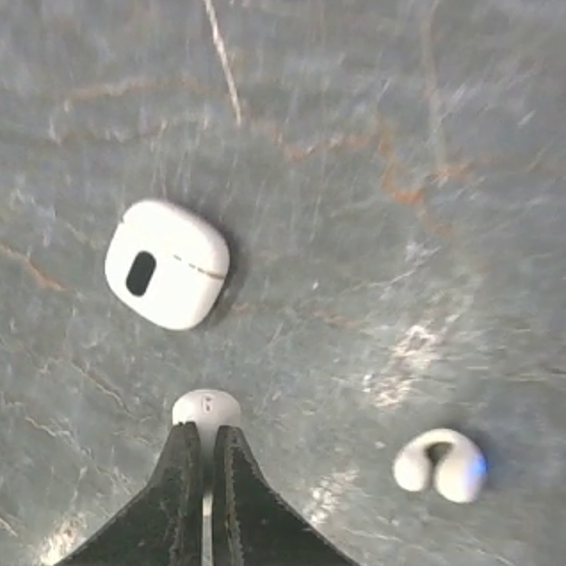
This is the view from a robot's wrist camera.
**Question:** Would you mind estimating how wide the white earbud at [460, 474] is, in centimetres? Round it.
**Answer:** roughly 3 cm

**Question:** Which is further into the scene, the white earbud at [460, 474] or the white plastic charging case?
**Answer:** the white plastic charging case

